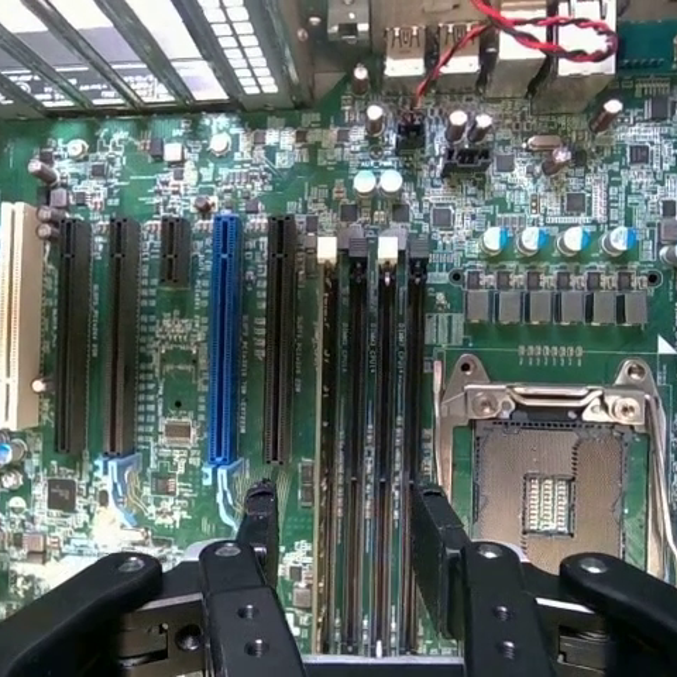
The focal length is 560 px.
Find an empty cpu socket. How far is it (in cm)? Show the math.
Position in the image: (547, 478)
Opposite edges: (480, 496), (618, 498)
Span in the image = sqrt((618 - 480)^2 + (498 - 496)^2) = 138 px
Real span ≈ 4.6 cm
Distance = focal length * real span / span in the image = 560 * 4.6 / 138 = 18.7 cm
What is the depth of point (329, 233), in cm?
20.5
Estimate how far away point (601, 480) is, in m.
0.189
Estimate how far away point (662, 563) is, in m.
0.186
